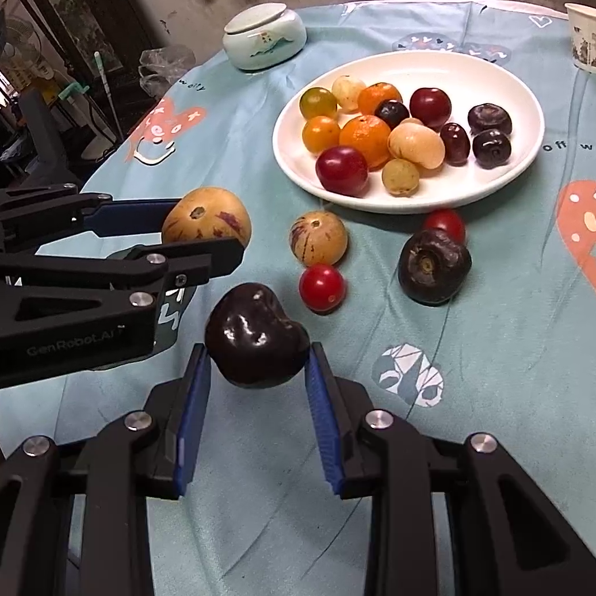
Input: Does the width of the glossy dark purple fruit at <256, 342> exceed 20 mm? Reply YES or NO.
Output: YES
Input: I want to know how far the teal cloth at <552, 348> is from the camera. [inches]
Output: Looks like 6.1 in.
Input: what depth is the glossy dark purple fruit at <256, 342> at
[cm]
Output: It's about 10.9 cm away.
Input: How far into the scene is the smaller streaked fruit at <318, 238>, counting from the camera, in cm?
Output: Around 23.4 cm.
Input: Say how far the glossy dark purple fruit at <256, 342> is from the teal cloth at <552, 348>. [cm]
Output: Estimated: 18.4 cm.
